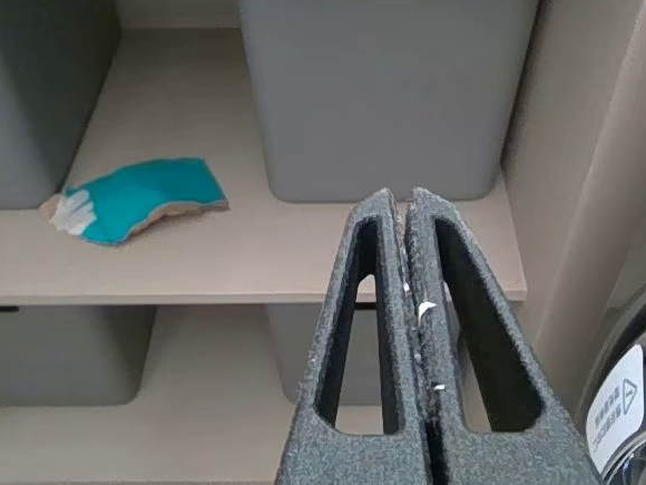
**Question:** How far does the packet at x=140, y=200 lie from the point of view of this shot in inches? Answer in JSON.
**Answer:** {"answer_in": 29.0}

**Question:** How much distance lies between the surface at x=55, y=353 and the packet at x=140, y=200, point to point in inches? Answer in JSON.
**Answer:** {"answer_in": 12.8}

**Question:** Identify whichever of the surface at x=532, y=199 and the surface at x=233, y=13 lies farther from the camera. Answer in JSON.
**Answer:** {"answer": "surface at x=233, y=13"}

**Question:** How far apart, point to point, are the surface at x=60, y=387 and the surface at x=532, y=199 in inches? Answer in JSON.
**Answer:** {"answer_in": 28.2}

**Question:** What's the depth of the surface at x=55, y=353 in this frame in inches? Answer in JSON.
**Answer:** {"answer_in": 37.2}

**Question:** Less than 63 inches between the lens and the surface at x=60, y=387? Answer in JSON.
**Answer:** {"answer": true}

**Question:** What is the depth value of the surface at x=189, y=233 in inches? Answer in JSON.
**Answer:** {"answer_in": 28.8}

